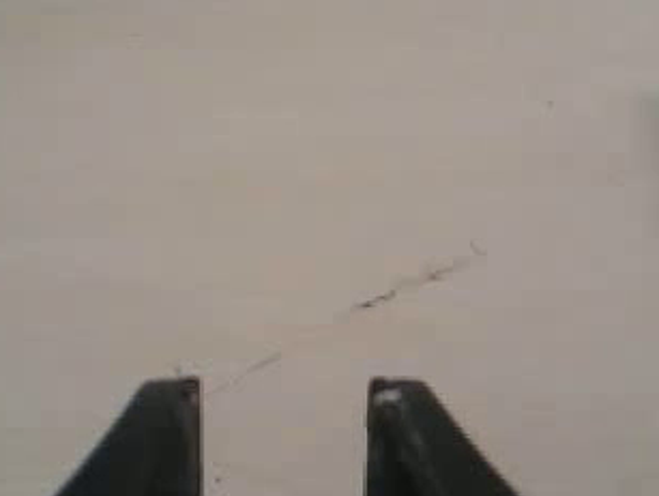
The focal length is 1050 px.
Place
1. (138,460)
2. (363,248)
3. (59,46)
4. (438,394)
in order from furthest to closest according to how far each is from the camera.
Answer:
(59,46)
(363,248)
(438,394)
(138,460)

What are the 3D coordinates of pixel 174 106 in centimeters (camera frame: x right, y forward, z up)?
(-7.5, 50.5, 6.9)

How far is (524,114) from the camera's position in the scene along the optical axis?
0.475 meters

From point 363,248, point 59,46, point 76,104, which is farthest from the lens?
point 59,46

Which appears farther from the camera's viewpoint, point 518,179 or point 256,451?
point 518,179

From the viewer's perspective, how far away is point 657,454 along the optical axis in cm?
32.7

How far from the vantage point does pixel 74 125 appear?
1.632 ft

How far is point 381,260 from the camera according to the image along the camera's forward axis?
40.5 cm

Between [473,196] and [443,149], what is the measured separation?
1.41 inches

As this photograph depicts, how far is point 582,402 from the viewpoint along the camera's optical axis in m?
0.344

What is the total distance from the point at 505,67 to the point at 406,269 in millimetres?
154

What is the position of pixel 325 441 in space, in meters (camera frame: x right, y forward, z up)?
(-0.002, 0.340, -0.061)

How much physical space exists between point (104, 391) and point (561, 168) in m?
0.207

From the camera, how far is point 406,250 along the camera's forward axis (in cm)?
40.8

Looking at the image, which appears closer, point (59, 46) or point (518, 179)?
point (518, 179)

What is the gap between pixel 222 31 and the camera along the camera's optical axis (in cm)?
56.2

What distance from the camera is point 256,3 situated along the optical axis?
0.586 metres

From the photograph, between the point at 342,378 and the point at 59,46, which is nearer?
the point at 342,378

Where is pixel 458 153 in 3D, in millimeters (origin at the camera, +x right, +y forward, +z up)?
(55, 456, 41)

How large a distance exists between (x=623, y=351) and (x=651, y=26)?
0.227 meters

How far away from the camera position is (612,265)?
393 millimetres

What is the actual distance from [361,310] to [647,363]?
0.319 ft

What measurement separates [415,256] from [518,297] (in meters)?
0.043
